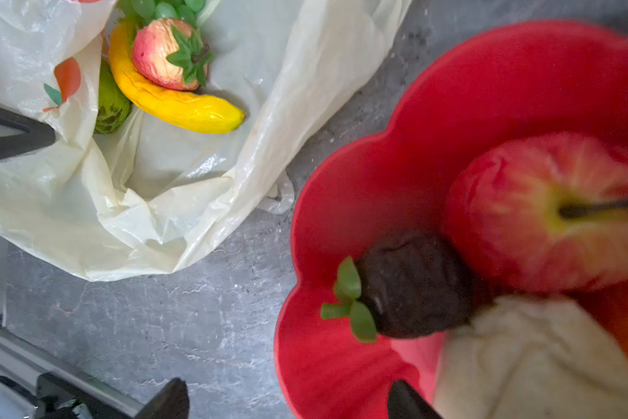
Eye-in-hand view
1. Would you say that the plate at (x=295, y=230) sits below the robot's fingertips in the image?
No
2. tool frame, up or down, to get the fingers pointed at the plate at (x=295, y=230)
Up
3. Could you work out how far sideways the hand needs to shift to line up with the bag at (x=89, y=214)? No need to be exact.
7 inches to the left
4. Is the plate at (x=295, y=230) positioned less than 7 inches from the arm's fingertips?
Yes
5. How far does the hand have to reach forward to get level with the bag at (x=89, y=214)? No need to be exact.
6 inches
